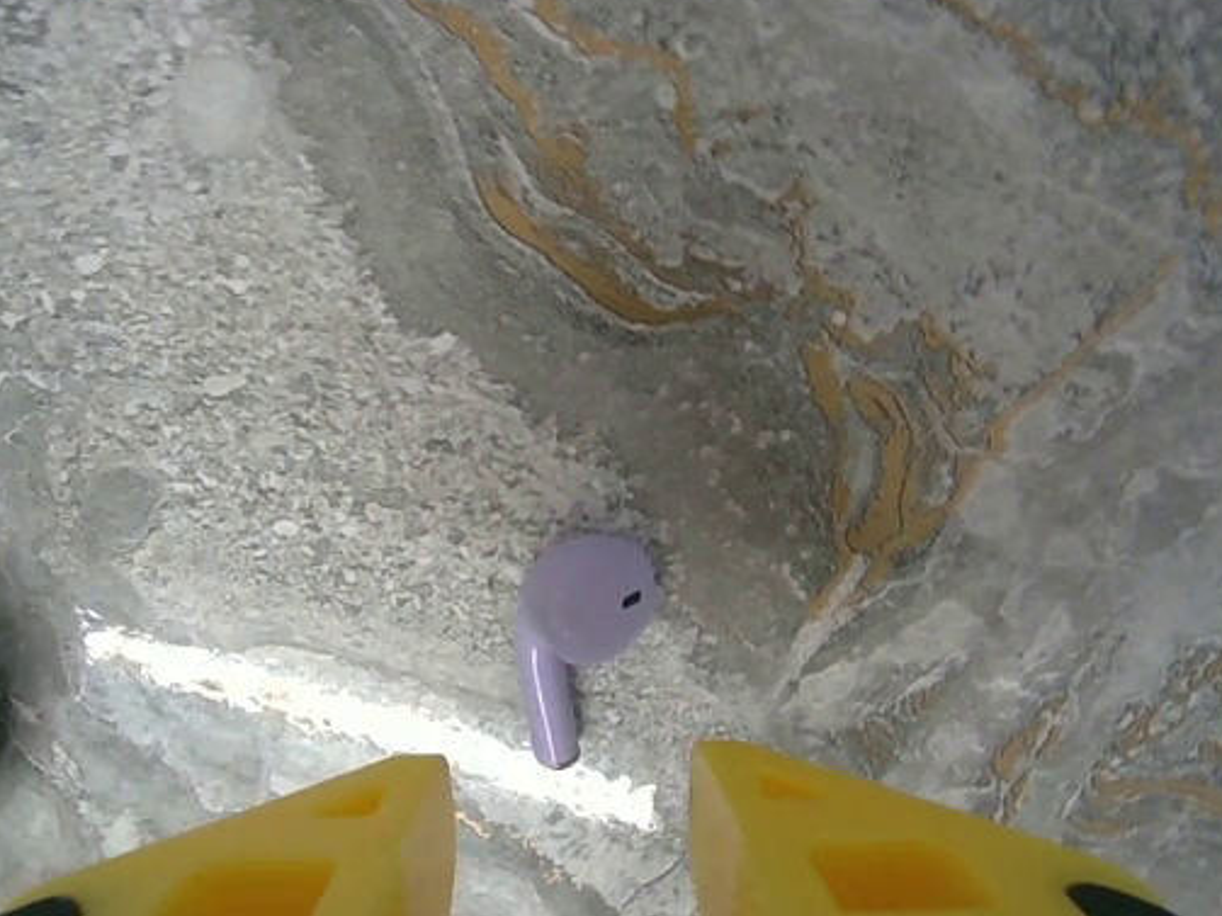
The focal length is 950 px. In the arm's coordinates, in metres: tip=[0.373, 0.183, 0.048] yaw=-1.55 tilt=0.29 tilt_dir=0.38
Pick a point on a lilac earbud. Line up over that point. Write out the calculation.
Lilac earbud: pixel (591, 594)
Going straight down, the gripper lands at: (593, 660)
Gap right in the image ≈ 0.000 m
Gap up in the image ≈ 0.009 m
Image right, in the arm's axes = (cos(yaw), sin(yaw)) = (cos(-1.55), sin(-1.55)) = (0.021, -1.000)
Image up, in the arm's axes = (-sin(yaw), cos(yaw)) = (1.000, 0.021)
Move = gap right × image right + gap up × image up = 0.000 × (0.021, -1.000) + 0.009 × (1.000, 0.021) = (0.009, 0.000) m
Target = tip + move = (0.373, 0.183) + (0.009, 0.000) = (0.382, 0.183) m
Length of the move = √(0.009² + 0.000²) = 0.009 m
Lined up before the move (within 0.02 m)? 0.009 < 0.02, so yes
